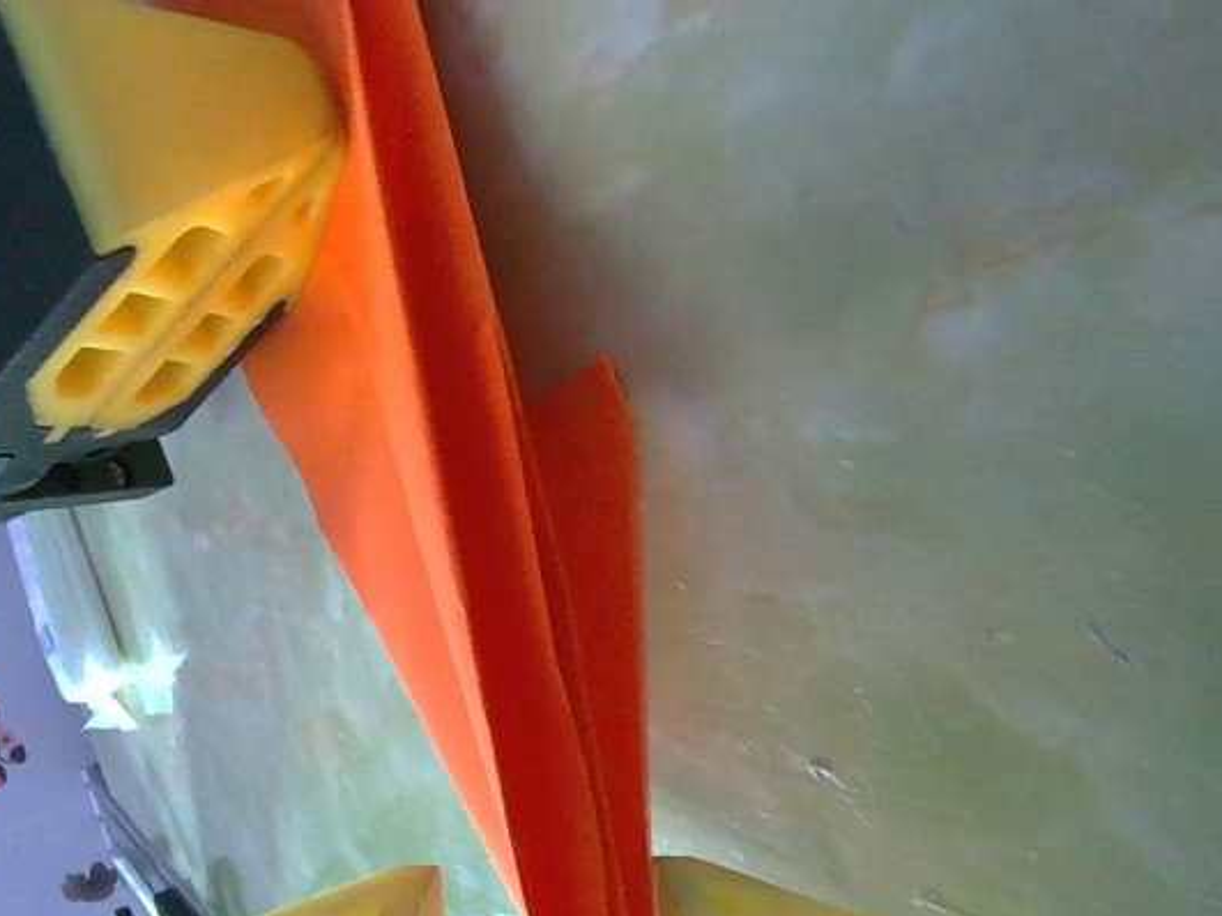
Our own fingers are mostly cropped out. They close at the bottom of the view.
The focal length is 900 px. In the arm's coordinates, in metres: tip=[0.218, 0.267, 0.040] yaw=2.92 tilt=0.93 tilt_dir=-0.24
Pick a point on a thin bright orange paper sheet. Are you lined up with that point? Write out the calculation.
Thin bright orange paper sheet: pixel (479, 516)
Where the gripper would land if lowered straight down: (611, 865)
Error right in the image ≈ -0.027 m
Error up in the image ≈ 0.033 m
Image right, in the arm's axes = (cos(yaw), sin(yaw)) = (cos(2.92), sin(2.92)) = (-0.976, 0.220)
Image up, in the arm's axes = (-sin(yaw), cos(yaw)) = (-0.220, -0.976)
Move = error right × image right + error up × image up = -0.027 × (-0.976, 0.220) + 0.033 × (-0.220, -0.976) = (0.019, -0.038) m
Goal = tip + move = (0.218, 0.267) + (0.019, -0.038) = (0.237, 0.229) m
Distance to move = √(0.019² + (-0.038)²) = 0.042 m
Lined up (within 0.02 m)? 0.042 ≥ 0.02, so no
